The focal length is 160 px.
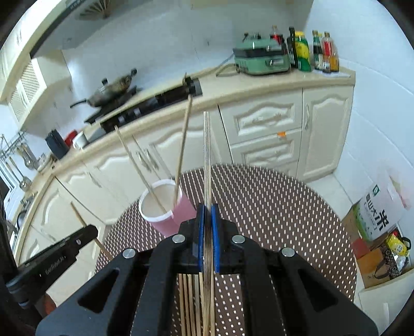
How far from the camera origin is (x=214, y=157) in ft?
2.57

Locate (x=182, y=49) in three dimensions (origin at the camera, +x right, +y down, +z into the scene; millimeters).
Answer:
(-165, -806, 850)

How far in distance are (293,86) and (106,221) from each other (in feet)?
5.26

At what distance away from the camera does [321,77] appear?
52.5 centimetres

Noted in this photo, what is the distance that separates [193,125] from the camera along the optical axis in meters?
0.66

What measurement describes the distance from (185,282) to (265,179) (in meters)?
0.27

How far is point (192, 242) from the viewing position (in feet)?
0.26

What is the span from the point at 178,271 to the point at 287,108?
29.26 inches

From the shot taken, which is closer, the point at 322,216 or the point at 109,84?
the point at 322,216

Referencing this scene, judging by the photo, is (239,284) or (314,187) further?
(314,187)

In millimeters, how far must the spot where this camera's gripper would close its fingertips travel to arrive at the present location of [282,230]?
194

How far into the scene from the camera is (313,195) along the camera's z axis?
0.27 meters

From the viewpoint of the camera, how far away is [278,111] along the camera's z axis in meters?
0.63

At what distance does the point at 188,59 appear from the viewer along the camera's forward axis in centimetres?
90.5

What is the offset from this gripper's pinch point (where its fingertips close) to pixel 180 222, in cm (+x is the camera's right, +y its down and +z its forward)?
(-4.2, 4.7, 10.5)

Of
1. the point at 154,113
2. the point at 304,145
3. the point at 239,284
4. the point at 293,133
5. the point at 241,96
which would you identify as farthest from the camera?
the point at 304,145

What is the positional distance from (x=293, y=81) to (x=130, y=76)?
0.85 m

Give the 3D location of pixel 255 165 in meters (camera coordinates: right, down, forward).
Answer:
(0.267, -0.020, 0.837)

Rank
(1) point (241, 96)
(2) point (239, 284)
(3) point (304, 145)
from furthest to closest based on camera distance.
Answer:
1. (3) point (304, 145)
2. (1) point (241, 96)
3. (2) point (239, 284)

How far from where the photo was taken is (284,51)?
53.1cm

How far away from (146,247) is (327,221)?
1.208 ft

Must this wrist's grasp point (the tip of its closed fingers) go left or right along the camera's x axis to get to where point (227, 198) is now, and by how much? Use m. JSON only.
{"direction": "right", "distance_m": 0.044}

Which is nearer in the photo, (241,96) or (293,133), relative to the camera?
(241,96)

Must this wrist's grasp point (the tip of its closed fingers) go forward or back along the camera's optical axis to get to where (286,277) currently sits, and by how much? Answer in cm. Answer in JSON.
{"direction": "back", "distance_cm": 7.8}

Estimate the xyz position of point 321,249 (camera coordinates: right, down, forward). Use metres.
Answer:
(0.197, 0.139, 0.191)

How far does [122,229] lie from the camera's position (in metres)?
0.35

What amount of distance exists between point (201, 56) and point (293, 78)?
65.6 centimetres
